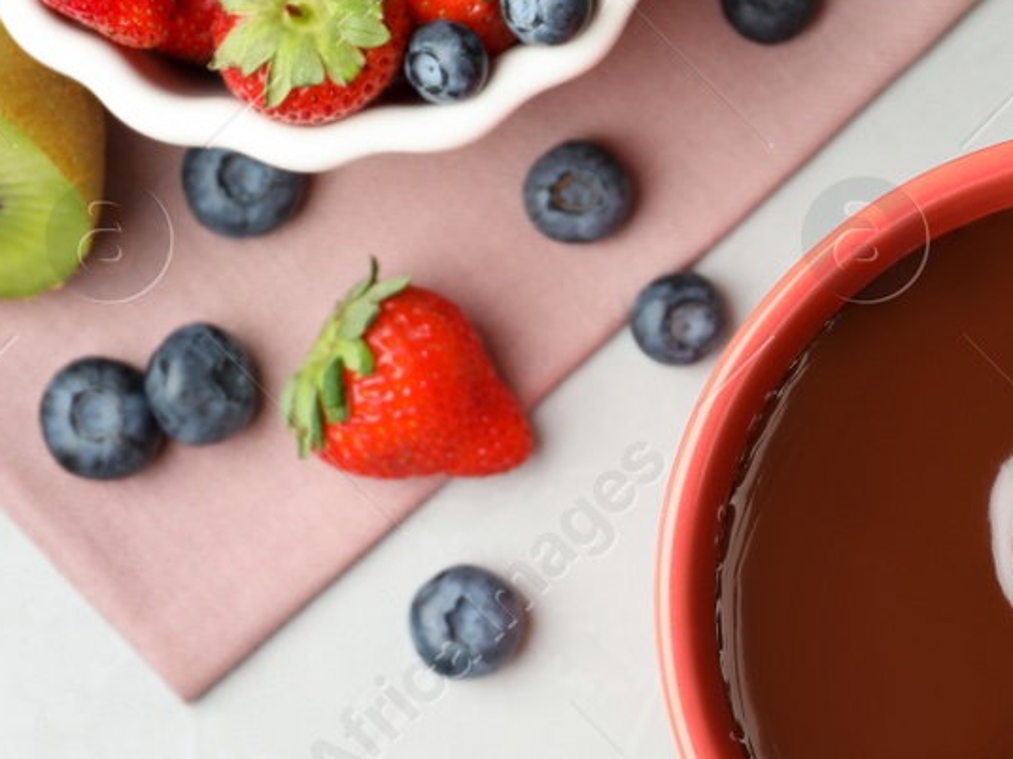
I'm wondering how far point [68, 584] is from point [911, 707]. Report lengths in cm. A rough figure will do.
Answer: Around 16 cm
Based on this photo, what's the distance between the red strawberry at [405, 387] and the melted chocolate at [970, 667]? Report lengths in cm. A rough figure will do.
Answer: Around 11 cm
Pick the nearer of the red strawberry at [405, 387] and the melted chocolate at [970, 667].
Answer: The melted chocolate
Compare the depth of point [1002, 565] and point [68, 584]. Which is farther?
Answer: Point [68, 584]
Check if point [613, 167] is closer to camera than point [911, 707].
Answer: No
how far is point [613, 167] from point [1002, 565] in real life
Report lengths in cm. A rough figure will do.
Answer: Around 11 cm
